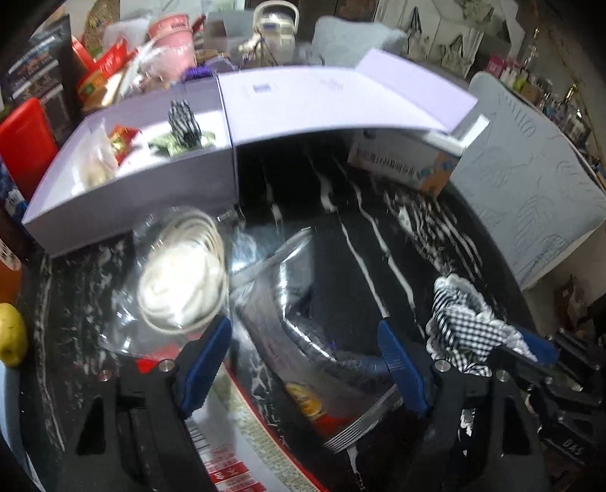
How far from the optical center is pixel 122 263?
5.88 inches

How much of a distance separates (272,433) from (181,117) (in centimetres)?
31.4

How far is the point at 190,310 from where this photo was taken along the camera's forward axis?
0.125m

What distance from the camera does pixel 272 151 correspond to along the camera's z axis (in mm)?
243

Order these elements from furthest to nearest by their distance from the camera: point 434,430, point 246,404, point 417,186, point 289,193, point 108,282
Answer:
1. point 417,186
2. point 289,193
3. point 108,282
4. point 246,404
5. point 434,430

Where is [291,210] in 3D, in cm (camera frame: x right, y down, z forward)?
(-0.9, -3.9, 19.8)

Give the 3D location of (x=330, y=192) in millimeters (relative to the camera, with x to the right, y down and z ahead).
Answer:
(28, -61, 217)

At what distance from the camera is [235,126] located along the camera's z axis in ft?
0.518

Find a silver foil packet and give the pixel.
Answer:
[303, 302]

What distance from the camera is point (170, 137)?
0.714 ft

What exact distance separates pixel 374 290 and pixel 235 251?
0.353ft

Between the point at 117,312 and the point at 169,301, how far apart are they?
0.189 feet

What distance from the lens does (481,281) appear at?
186mm

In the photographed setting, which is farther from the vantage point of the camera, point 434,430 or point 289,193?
point 289,193

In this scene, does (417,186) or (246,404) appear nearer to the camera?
(246,404)

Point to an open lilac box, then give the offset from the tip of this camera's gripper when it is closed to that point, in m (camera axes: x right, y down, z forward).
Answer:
(125, 189), offset (-0.131, -0.085, 0.002)

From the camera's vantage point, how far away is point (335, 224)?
19.6 cm

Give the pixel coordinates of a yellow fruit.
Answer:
(11, 333)

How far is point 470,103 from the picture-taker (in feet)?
0.533

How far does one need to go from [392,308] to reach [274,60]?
0.384 metres

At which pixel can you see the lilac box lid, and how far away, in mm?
(341,101), 189 mm
